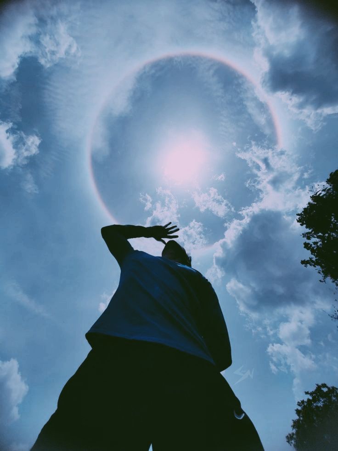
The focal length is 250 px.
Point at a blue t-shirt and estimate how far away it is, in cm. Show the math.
Position in the image: (165, 308)
Endpoints: (118, 284), (228, 339)
Apparent span = √((228 - 118)² + (339 - 284)²) = 123 px
Actual span ≈ 52.0 cm
Depth = focal length · actual span / apparent span = 250 · 52.0 / 123 = 105.7 cm
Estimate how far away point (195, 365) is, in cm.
82.8
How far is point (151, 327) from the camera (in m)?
0.88
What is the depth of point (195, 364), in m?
0.83
